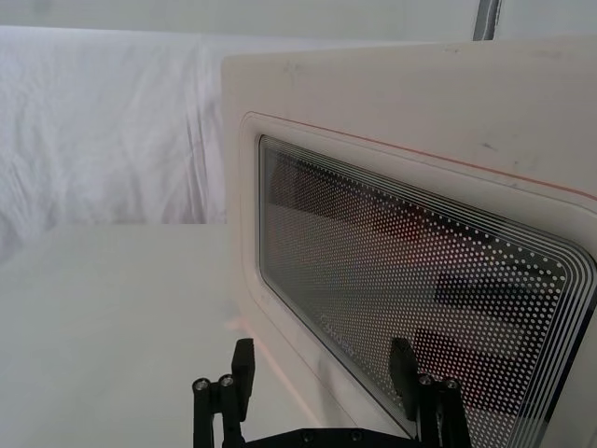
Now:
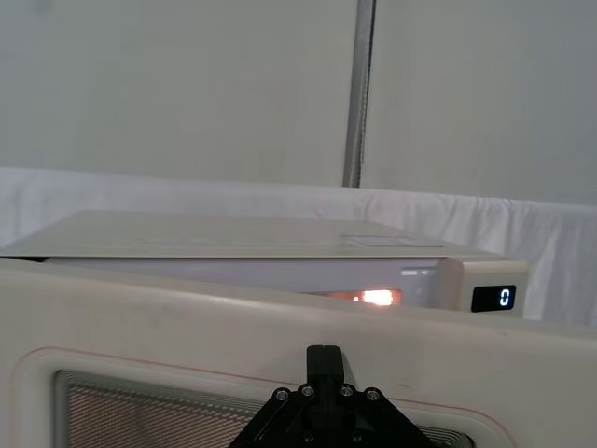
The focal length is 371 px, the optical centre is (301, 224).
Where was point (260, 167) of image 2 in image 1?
[386, 34]
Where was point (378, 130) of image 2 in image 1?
out of view
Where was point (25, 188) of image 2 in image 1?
[199, 49]
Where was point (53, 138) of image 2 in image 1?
[203, 13]
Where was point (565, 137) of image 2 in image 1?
out of view
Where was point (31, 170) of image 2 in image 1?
[201, 33]
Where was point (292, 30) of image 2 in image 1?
out of view
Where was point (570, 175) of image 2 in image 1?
out of view
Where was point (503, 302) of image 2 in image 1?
out of view
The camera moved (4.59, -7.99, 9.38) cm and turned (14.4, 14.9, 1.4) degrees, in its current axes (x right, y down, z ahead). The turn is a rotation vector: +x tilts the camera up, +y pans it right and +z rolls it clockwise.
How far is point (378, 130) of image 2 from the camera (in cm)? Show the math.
Match in image 1: out of view, so can't triangulate
Estimated depth ≈ 92.3 cm
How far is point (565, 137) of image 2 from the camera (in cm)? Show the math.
Match in image 1: out of view, so can't triangulate
Estimated depth ≈ 107.9 cm
